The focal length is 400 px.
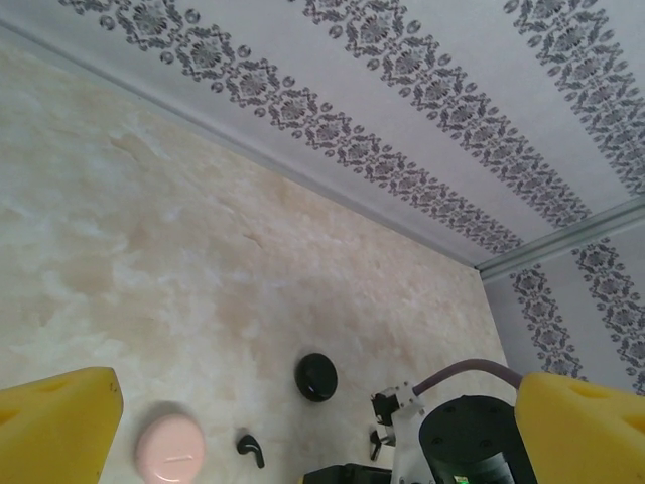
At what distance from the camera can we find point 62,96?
0.360 metres

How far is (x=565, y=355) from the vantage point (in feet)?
2.504

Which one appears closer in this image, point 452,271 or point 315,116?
point 315,116

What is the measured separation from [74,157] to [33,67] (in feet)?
0.309

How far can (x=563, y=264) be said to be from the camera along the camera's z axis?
0.812 metres

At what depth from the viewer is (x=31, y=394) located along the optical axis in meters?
0.073

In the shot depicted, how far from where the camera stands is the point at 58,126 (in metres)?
0.345

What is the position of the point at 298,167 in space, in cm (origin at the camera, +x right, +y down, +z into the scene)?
(-2.4, -11.1, 57.1)

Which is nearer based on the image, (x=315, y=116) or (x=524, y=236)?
(x=315, y=116)

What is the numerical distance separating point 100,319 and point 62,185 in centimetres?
11.8

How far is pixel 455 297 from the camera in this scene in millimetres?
734

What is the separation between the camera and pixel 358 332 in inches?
19.82

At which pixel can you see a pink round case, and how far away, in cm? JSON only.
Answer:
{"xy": [169, 449], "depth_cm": 28.0}

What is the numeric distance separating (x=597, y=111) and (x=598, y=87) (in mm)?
46

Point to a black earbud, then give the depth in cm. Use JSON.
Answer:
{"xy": [249, 448], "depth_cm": 32.9}

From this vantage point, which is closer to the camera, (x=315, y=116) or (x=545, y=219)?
(x=315, y=116)

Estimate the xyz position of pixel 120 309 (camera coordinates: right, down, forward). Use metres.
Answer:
(-0.157, 0.051, 0.316)

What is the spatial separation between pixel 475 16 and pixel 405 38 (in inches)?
2.84

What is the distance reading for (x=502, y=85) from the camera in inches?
19.06

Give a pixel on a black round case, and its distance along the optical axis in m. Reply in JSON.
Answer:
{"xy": [316, 376], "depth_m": 0.401}
